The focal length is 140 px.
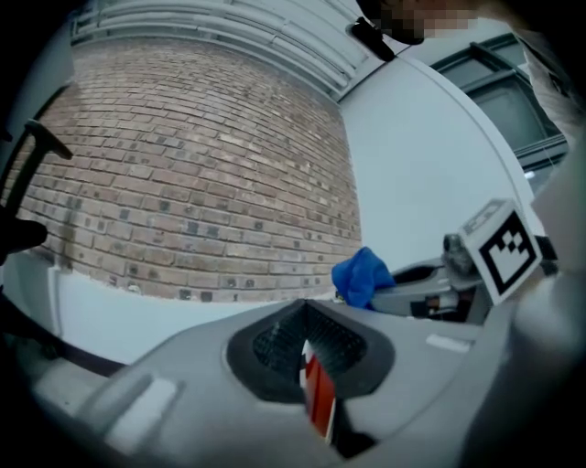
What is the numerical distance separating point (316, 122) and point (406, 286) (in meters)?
1.333

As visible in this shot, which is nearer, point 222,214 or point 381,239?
point 222,214

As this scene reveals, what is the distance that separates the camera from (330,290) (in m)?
0.733

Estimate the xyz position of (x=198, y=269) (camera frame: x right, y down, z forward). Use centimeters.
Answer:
(-35.3, 13.4, 41.4)

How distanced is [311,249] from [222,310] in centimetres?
49.3

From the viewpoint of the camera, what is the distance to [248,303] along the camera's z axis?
487mm

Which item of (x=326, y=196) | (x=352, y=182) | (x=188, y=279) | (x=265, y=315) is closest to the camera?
(x=265, y=315)

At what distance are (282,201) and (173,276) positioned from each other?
552 mm

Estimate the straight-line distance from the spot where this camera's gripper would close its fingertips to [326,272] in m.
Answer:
0.672

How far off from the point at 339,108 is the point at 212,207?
6.558 feet

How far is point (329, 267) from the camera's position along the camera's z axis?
76.0 centimetres

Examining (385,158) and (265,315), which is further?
(385,158)

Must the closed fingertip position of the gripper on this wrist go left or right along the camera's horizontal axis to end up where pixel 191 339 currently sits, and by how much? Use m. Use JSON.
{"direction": "left", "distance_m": 0.058}

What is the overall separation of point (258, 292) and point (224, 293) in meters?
0.133

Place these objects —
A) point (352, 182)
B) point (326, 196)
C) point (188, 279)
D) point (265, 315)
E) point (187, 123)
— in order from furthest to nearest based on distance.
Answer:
point (352, 182) → point (326, 196) → point (187, 123) → point (188, 279) → point (265, 315)

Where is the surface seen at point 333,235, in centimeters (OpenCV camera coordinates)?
(21.6, 2.4, 82.9)

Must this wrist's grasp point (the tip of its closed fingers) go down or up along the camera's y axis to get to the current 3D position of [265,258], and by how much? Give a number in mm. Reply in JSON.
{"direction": "down", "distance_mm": 60}

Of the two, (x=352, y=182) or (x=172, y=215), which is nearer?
(x=172, y=215)

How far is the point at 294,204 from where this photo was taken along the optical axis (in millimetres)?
705

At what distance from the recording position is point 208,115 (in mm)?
507

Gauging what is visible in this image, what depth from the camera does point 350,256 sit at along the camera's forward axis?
2.903 ft

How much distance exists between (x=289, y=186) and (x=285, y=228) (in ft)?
0.768

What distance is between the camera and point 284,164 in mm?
719

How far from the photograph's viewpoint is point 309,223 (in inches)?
28.99

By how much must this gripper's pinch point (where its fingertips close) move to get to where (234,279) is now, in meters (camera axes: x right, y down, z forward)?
(-0.249, 0.129, 0.370)

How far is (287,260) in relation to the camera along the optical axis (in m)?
0.623

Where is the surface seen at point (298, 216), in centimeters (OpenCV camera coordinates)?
(0.3, -7.9, 70.7)
